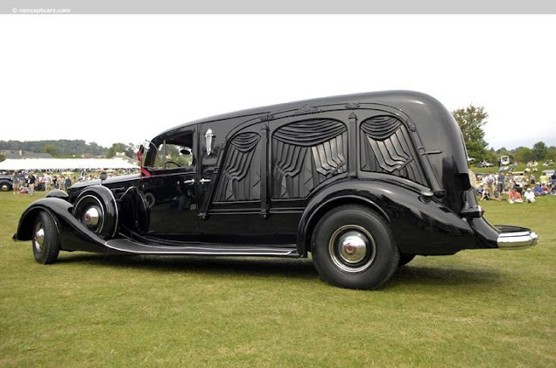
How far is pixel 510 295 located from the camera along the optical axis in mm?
4122

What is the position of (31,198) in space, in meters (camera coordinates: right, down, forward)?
(-14.55, 0.88, 25.58)

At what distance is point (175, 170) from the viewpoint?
6068 mm

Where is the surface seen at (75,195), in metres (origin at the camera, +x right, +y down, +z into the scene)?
(-3.21, 0.18, 6.89)

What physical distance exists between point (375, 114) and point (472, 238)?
63.4 inches

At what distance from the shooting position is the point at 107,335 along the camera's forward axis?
300 centimetres

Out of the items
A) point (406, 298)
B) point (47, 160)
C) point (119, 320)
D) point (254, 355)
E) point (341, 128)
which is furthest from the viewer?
point (47, 160)

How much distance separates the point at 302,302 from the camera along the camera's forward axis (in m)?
3.85

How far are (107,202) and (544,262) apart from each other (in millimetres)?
6116

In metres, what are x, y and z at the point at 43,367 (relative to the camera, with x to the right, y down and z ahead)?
(-1.34, 1.05, 2.48)

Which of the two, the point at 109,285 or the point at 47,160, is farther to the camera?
the point at 47,160

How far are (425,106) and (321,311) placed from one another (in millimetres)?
2379

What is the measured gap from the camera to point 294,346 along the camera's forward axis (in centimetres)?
276

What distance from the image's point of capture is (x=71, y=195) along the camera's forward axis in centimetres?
695

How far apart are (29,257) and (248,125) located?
13.7ft

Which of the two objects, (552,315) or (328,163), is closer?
(552,315)

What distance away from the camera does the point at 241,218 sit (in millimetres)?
5441

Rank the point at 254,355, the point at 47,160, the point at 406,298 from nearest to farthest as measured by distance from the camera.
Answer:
the point at 254,355, the point at 406,298, the point at 47,160

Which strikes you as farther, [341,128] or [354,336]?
[341,128]

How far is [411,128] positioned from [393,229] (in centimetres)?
107

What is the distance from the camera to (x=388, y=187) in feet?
14.3

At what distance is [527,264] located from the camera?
5.85m

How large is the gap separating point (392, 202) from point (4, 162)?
72.8 meters
